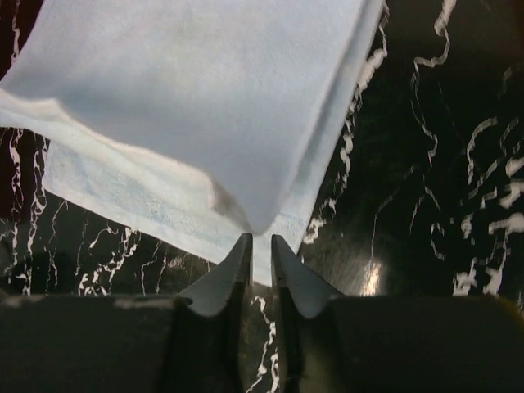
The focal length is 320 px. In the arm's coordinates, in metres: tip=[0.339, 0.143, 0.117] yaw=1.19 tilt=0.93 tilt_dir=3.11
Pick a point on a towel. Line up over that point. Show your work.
Towel: pixel (191, 115)
Going straight down, the gripper lands at: (321, 223)
Error right in the picture ≈ -0.106 m
Error up in the picture ≈ 0.091 m
Picture right, in the arm's axes = (cos(yaw), sin(yaw)) = (cos(1.19), sin(1.19)) = (0.372, 0.928)
Picture up, in the arm's axes = (-sin(yaw), cos(yaw)) = (-0.928, 0.372)
Move = error right × picture right + error up × picture up = -0.106 × (0.372, 0.928) + 0.091 × (-0.928, 0.372) = (-0.124, -0.065) m
Goal = tip + move = (0.339, 0.143) + (-0.124, -0.065) = (0.215, 0.078) m
Length of the move = √((-0.124)² + (-0.065)²) = 0.140 m
Lined up to begin with (within 0.02 m)? 0.140 ≥ 0.02, so no
